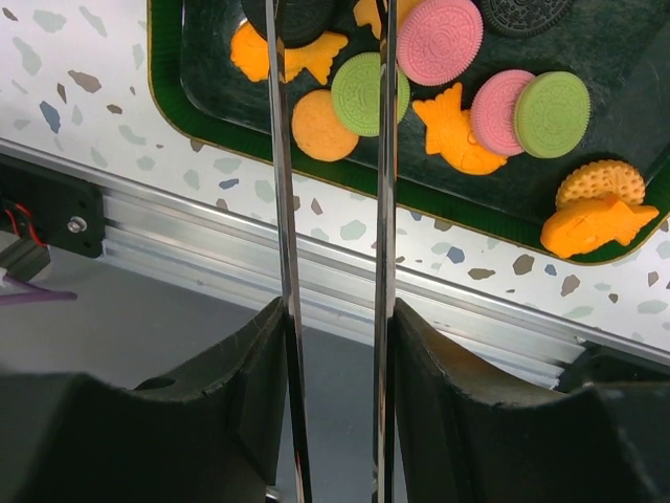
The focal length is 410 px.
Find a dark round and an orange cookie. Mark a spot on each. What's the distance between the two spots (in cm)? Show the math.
Dark round: at (513, 18), depth ≈ 19.6 cm
Orange cookie: at (321, 136), depth ≈ 25.2 cm
Offset in the image plane ≈ 10.4 cm
Depth offset = 25.2 - 19.6 = 5.6 cm
Total distance = √(offset in the image plane² + depth offset²) = √(10.4² + 5.6²) = 11.8 cm
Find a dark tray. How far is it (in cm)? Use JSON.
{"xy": [612, 42], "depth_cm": 21.0}
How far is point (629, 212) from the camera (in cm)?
23.6
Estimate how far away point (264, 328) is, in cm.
11.0
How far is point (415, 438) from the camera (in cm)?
9.4
